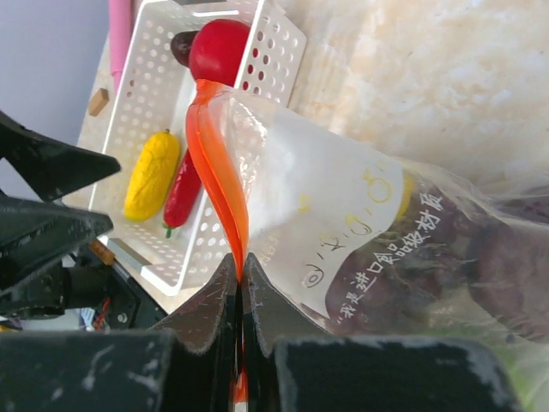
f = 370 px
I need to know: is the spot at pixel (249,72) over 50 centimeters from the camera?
no
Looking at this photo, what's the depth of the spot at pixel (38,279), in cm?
45
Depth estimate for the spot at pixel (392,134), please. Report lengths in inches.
13
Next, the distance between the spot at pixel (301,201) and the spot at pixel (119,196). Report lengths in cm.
39
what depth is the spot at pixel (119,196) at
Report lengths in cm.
48
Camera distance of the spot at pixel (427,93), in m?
0.30
